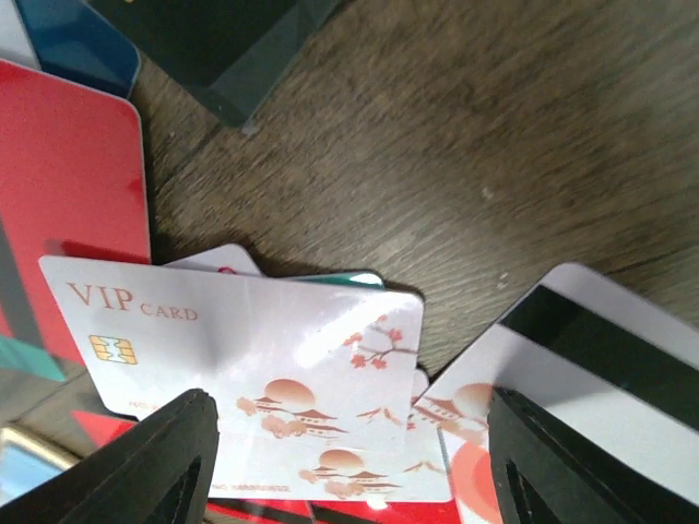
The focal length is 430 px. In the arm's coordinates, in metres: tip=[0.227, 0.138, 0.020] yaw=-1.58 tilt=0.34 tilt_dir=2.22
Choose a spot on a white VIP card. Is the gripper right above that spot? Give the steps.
White VIP card: pixel (297, 359)
Going straight down, the gripper lands at: (361, 393)
Error right in the picture ≈ -0.015 m
Error up in the picture ≈ 0.008 m
Picture right, in the arm's axes = (cos(yaw), sin(yaw)) = (cos(-1.58), sin(-1.58)) = (-0.009, -1.000)
Picture up, in the arm's axes = (-sin(yaw), cos(yaw)) = (1.000, -0.009)
Move = error right × picture right + error up × picture up = -0.015 × (-0.009, -1.000) + 0.008 × (1.000, -0.009) = (0.008, 0.015) m
Target = tip + move = (0.227, 0.138) + (0.008, 0.015) = (0.235, 0.153) m
Distance to move = √(0.008² + 0.015²) = 0.017 m
Lined up (within 0.02 m)? 0.017 < 0.02, so yes
